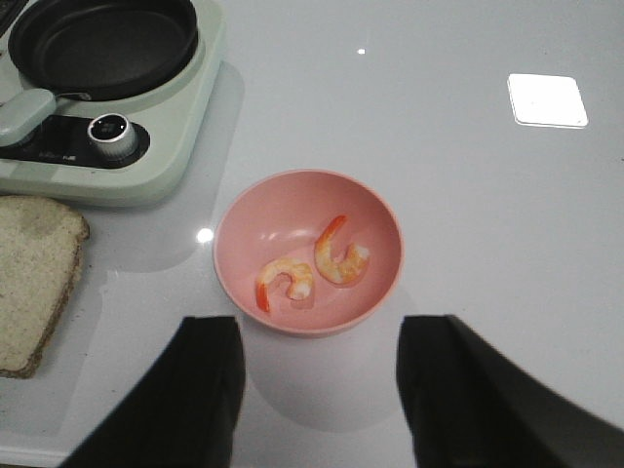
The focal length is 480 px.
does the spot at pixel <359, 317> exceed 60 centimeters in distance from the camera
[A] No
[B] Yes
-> A
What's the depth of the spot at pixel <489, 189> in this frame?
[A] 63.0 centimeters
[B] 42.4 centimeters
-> B
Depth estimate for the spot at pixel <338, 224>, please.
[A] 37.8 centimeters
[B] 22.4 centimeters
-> A
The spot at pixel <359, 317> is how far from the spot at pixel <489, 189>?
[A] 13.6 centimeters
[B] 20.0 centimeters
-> B
